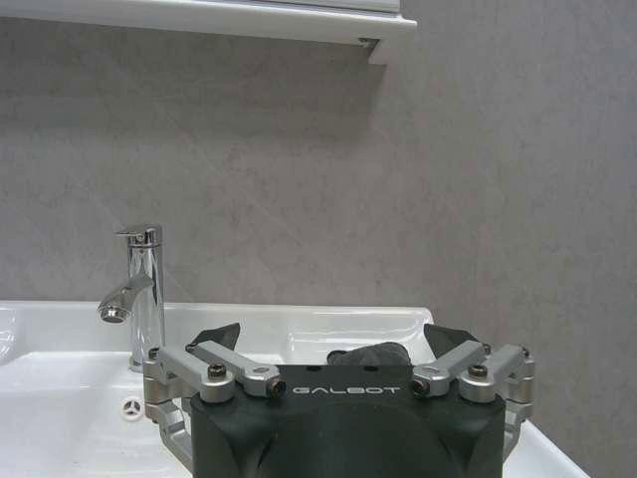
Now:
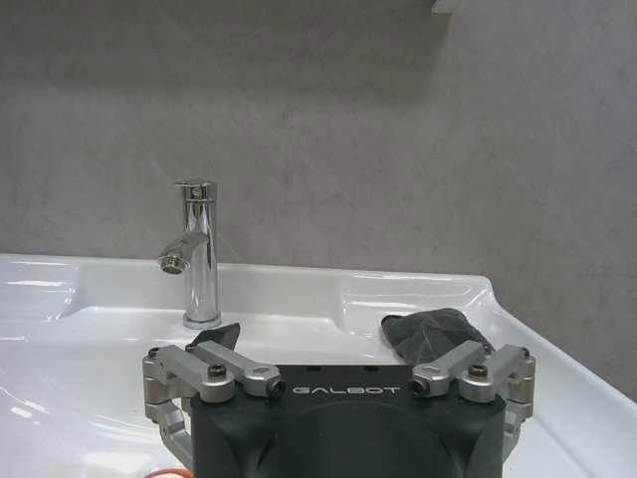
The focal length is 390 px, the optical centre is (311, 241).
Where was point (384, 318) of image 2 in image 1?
[329, 353]
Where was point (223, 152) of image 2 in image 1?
[170, 194]
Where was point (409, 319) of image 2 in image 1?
[354, 353]
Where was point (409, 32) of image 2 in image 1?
[348, 81]
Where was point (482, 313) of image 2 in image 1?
[421, 345]
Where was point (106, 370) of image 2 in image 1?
[46, 421]
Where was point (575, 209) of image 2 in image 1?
[506, 243]
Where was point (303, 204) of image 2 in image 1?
[250, 243]
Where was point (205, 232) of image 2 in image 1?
[150, 275]
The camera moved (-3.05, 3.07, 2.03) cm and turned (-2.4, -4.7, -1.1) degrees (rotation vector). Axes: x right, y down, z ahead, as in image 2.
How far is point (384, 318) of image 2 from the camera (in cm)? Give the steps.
Same point in image 1: (329, 353)
Lens distortion: small
Corrected for the turn = (329, 353) rotated by (2.4, 4.7, 1.1) degrees = (359, 337)
Disparity in x = 359 - 384 = -25 px
Pixels from centre = 359 - 311 = 48 px
Depth = (focal length * move right - pixels from centre * move ahead) / disparity = (390 * (-3.05) - 48 * 2.03) / (-25) = (-1189.5 - 97.44) / (-25) = -1286.94 / (-25) = 51.5 cm
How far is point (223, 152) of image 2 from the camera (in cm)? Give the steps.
Same point in image 1: (170, 194)
Lens distortion: small
Corrected for the turn = (170, 194) rotated by (2.4, 4.7, 1.1) degrees = (206, 176)
Disparity in y = 176 - 152 = 24 px
Pixels from centre = 176 - 241 = -65 px
Depth = (focal length * move down - pixels from centre * move ahead) / disparity = (390 * 3.07 - (-65) * 2.03) / 24 = (1197.3 - (-131.95)) / 24 = 1329.25 / 24 = 55.4 cm
